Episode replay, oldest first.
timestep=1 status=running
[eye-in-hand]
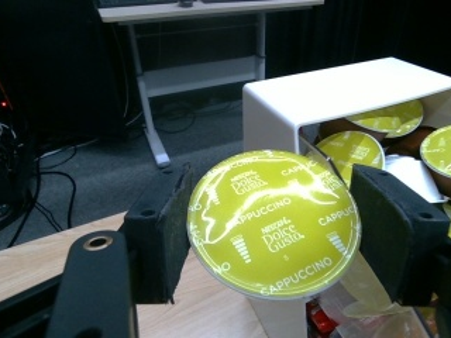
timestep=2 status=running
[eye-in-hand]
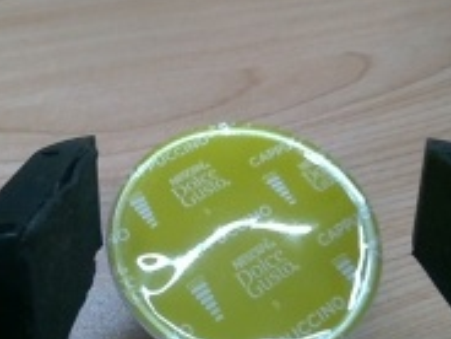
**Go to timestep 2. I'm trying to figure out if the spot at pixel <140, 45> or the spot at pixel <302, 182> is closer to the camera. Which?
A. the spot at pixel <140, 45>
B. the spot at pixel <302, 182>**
B

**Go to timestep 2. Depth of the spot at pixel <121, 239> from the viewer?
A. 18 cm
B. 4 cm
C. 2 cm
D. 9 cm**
D

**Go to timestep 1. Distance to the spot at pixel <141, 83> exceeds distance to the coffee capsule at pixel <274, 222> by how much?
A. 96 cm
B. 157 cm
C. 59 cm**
B

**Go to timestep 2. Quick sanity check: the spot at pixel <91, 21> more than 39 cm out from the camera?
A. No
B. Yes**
A

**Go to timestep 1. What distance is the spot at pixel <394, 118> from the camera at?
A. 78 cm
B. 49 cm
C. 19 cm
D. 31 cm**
C

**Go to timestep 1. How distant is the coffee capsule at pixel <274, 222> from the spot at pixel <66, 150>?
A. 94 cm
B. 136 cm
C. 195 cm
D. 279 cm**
C

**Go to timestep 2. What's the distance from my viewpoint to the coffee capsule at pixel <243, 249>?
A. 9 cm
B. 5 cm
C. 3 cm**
A

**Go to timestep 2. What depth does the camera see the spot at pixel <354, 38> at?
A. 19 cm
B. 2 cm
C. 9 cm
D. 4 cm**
A

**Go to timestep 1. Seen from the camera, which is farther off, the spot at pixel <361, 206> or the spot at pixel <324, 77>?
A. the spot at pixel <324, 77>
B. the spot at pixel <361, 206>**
A

